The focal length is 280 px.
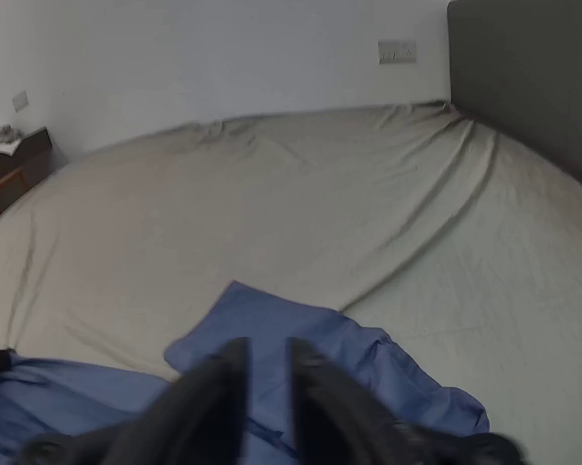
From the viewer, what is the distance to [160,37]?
3.341ft

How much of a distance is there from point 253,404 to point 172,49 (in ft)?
4.581

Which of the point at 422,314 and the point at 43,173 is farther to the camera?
the point at 43,173

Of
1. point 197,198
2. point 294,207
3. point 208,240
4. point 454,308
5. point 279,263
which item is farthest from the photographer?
point 197,198

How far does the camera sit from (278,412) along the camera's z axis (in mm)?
220

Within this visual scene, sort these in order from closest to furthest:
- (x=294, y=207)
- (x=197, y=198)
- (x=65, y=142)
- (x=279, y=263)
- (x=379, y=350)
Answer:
1. (x=379, y=350)
2. (x=279, y=263)
3. (x=294, y=207)
4. (x=197, y=198)
5. (x=65, y=142)

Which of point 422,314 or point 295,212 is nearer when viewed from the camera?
point 422,314

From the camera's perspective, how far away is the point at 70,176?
97.4 centimetres

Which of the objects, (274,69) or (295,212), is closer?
(295,212)

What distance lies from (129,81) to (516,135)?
165.5cm

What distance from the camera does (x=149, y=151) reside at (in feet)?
3.376

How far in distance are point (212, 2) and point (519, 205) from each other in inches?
52.16

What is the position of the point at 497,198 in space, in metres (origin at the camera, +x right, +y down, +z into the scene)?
(0.400, -0.059, 0.457)

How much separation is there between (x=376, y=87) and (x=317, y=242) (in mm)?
1024

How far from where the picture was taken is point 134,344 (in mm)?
298

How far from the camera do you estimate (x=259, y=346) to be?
288 mm

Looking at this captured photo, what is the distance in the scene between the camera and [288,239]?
1.460 feet

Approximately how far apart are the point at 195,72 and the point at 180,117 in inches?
9.34

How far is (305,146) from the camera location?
2.625ft

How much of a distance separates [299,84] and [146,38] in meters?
0.774

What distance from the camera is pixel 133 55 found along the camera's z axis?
106.0 cm

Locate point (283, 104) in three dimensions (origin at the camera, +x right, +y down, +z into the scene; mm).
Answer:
(-30, -579, 1207)

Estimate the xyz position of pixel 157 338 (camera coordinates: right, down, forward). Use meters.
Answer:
(-0.160, 0.131, 0.306)
